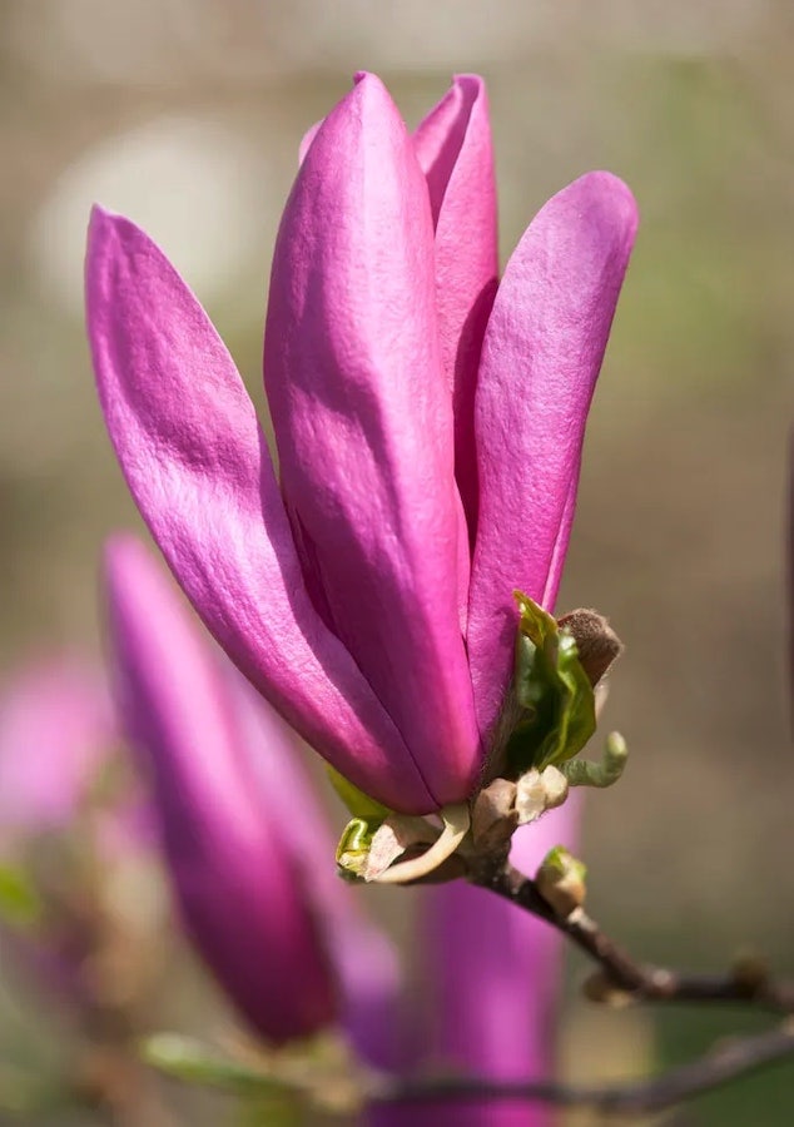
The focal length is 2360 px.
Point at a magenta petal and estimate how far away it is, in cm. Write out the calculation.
Location: (375, 427)
Endpoints: (335, 112), (440, 803)
Apparent size = √((440 − 335)² + (803 − 112)²) = 699 px
Real size ≈ 8.8 cm
Distance from the camera = focal length × real size / apparent size = 2360 × 8.8 / 699 = 29.7 cm
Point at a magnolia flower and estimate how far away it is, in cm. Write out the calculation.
Location: (372, 436)
Endpoints: (347, 777), (382, 85)
Apparent size = √((382 − 347)² + (777 − 85)²) = 693 px
Real size ≈ 8.9 cm
Distance from the camera = focal length × real size / apparent size = 2360 × 8.9 / 693 = 30.3 cm
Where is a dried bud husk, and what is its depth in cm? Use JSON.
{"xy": [592, 641], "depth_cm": 30.7}
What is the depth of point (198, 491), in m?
0.308
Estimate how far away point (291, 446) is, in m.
0.301
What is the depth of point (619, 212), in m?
0.302
